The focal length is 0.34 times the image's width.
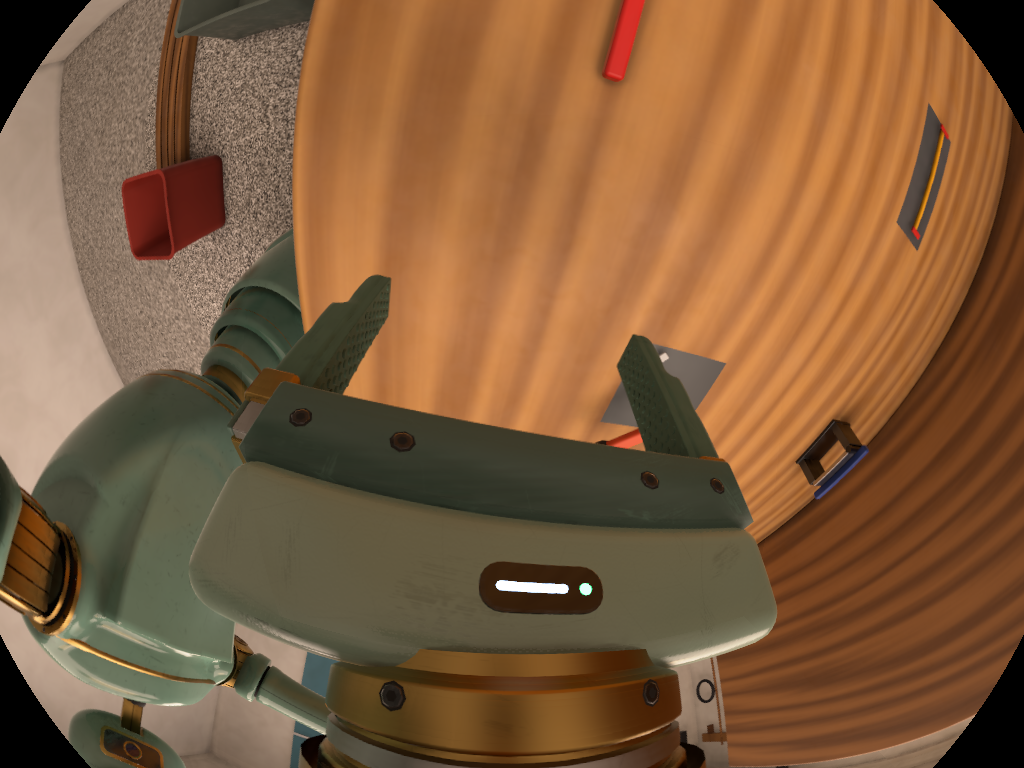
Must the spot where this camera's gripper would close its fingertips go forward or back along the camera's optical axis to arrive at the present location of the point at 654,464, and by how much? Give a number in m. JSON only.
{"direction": "back", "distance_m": 0.080}

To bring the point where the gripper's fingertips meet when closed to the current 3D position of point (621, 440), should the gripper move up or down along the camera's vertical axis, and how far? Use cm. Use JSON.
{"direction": "down", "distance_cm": 7.6}

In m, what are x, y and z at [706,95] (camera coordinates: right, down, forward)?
(0.122, -0.181, 0.136)

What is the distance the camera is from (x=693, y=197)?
0.184 metres

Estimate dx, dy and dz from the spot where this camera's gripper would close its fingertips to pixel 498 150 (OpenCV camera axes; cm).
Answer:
(-0.8, -11.3, 2.3)

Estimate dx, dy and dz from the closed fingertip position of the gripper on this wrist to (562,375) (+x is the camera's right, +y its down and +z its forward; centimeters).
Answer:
(4.2, 2.0, 13.3)

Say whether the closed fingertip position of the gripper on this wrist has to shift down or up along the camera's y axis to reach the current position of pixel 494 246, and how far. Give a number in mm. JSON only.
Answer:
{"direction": "up", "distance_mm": 63}

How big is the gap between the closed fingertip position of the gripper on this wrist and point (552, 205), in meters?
0.100

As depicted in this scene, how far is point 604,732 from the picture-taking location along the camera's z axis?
0.023 metres

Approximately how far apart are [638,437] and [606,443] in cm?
2.9

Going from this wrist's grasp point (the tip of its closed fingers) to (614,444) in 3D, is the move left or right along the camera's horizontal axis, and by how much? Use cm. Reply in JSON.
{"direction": "right", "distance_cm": 8.8}

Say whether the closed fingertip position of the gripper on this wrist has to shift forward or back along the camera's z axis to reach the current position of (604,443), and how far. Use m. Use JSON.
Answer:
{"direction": "forward", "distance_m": 0.137}

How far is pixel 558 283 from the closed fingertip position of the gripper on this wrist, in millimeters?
97

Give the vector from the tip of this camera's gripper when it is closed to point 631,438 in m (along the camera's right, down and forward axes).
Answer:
(0.102, 0.074, 0.127)

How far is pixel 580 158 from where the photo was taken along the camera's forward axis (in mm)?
175

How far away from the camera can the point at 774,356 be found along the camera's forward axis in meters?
0.263

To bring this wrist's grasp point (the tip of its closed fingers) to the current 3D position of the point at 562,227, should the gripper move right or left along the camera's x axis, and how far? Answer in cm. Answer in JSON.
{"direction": "right", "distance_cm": 3.3}

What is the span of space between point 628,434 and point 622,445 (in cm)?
1.1

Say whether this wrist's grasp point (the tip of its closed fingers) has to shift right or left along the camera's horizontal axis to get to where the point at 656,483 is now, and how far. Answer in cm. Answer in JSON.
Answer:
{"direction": "right", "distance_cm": 3.0}
